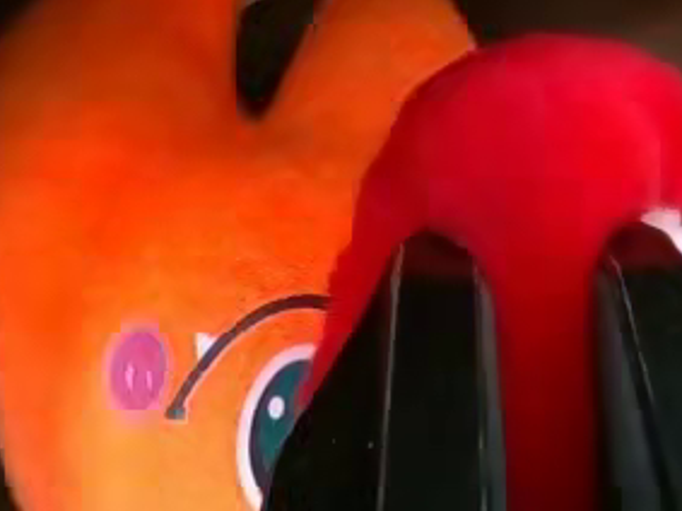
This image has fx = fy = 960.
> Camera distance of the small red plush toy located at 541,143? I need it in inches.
In camera coordinates, the small red plush toy located at 541,143 has a depth of 3.5 inches.
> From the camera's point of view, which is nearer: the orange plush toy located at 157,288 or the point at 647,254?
Of the two, the orange plush toy located at 157,288 and the point at 647,254, the one nearest the camera is the point at 647,254.
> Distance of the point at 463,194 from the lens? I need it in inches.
The estimated depth of the point at 463,194 from the camera is 3.5 inches.
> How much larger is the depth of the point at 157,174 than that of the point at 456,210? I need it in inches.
The depth of the point at 157,174 exceeds that of the point at 456,210 by 2.9 inches.
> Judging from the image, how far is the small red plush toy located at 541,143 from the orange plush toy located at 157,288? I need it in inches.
Measured point to point, the small red plush toy located at 541,143 and the orange plush toy located at 157,288 are 2.9 inches apart.
